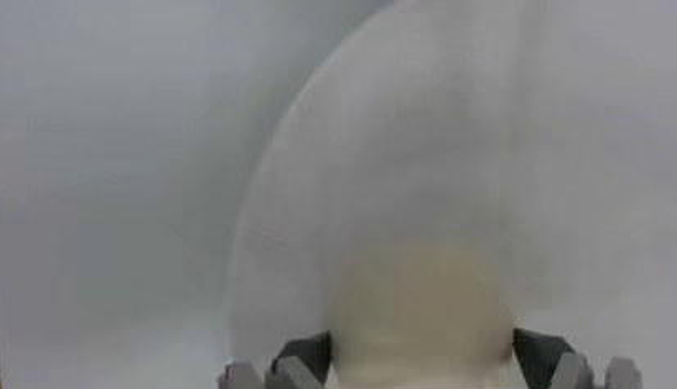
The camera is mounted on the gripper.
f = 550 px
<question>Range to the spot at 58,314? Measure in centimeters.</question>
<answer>Its depth is about 22.8 centimeters.</answer>
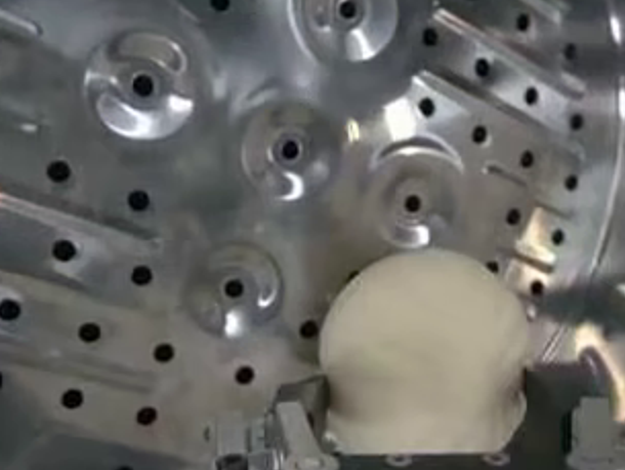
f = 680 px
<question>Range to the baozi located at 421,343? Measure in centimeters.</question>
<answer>Its depth is about 22.8 centimeters.</answer>
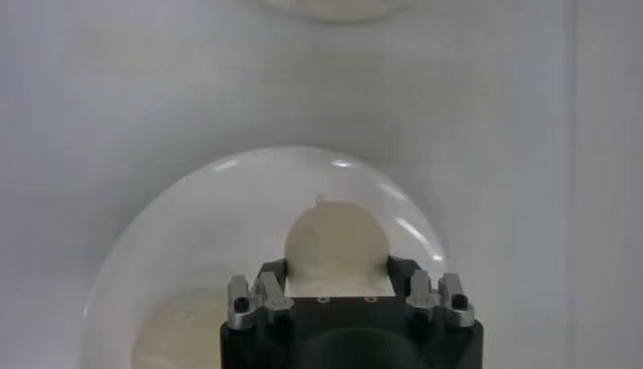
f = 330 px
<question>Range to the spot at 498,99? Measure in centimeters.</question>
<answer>Its depth is about 37.7 centimeters.</answer>
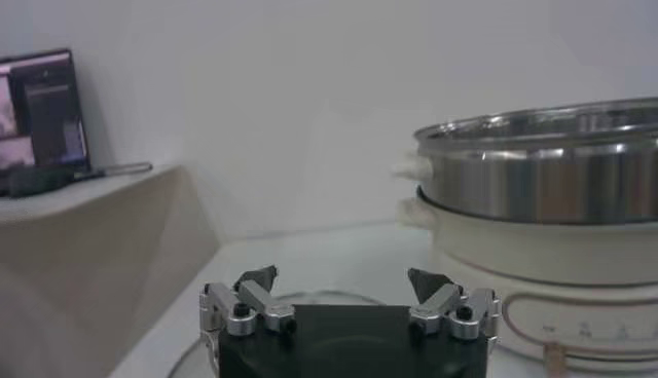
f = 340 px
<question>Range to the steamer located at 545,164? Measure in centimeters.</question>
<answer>Its depth is about 26.6 centimeters.</answer>
